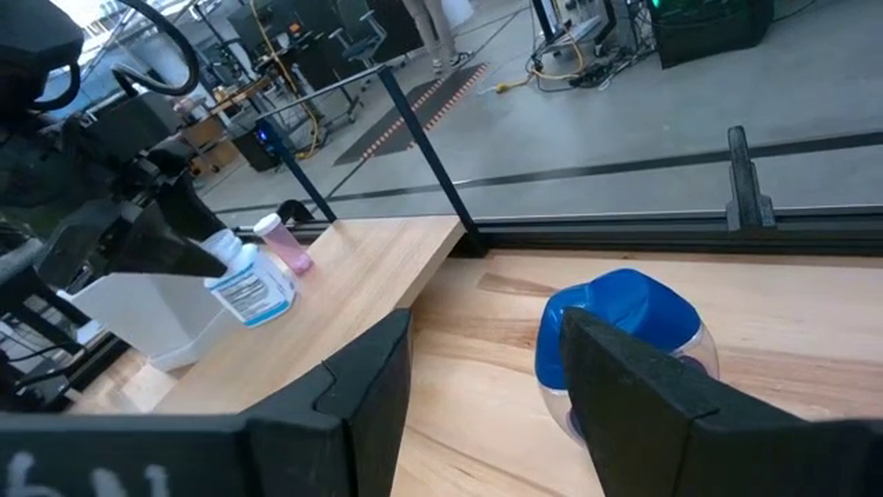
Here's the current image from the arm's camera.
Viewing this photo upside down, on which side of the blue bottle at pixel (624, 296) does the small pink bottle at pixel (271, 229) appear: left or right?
right
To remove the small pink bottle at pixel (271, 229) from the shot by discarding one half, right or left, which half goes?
left
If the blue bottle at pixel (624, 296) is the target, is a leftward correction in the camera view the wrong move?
yes
